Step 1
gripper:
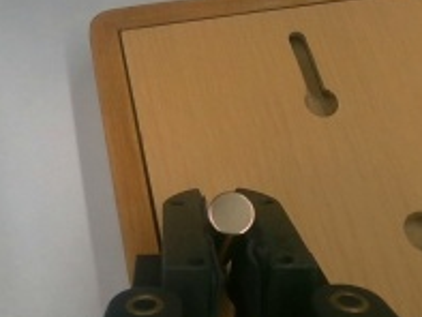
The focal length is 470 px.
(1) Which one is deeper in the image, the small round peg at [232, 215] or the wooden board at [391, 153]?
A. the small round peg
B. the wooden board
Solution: B
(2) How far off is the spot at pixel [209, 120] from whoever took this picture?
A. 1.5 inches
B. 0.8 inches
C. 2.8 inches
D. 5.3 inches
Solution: D
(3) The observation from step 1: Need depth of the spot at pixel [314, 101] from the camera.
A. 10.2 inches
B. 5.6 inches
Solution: B
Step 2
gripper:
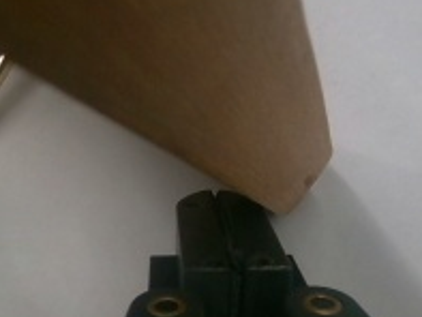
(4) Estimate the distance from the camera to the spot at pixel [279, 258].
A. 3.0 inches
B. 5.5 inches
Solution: A
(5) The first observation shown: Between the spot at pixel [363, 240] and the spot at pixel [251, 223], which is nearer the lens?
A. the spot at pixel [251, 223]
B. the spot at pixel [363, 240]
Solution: A
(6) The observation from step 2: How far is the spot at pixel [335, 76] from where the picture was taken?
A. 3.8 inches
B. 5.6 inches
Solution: B
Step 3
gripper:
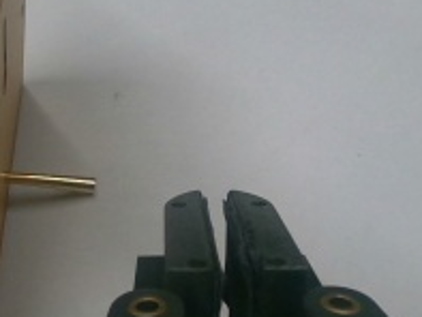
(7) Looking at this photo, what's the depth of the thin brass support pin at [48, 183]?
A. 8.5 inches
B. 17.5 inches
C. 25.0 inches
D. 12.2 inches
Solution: A
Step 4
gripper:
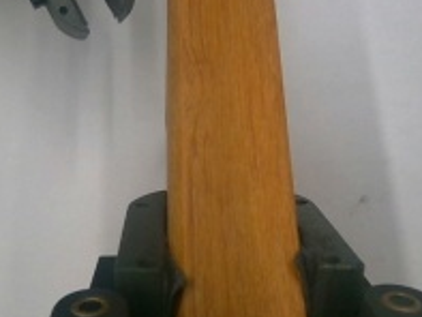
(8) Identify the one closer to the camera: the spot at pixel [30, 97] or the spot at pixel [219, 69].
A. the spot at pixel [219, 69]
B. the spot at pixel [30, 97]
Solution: A
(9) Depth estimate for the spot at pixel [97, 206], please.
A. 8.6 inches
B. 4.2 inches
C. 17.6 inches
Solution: A
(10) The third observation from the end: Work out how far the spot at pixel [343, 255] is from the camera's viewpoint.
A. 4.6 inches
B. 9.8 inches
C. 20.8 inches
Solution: A
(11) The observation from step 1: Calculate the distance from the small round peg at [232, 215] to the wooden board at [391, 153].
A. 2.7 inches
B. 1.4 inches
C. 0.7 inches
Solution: A
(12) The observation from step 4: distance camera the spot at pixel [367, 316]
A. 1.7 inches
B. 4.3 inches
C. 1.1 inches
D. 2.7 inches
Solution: D
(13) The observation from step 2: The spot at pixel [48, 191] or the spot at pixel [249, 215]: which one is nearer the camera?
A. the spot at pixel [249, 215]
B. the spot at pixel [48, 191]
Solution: A
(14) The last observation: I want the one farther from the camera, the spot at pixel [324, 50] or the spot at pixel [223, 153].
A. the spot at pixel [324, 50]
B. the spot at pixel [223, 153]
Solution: A
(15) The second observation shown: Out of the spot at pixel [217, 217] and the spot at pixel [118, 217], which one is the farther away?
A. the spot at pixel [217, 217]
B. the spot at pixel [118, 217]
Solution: B
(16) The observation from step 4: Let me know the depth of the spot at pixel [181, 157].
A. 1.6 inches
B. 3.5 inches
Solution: B
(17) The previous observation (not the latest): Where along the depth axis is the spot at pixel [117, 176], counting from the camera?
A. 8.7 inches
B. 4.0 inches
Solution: A
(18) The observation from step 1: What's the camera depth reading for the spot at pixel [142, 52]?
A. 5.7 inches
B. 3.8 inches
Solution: A
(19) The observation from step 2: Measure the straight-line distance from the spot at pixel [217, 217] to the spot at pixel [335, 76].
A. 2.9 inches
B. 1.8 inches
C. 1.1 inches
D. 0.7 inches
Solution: A
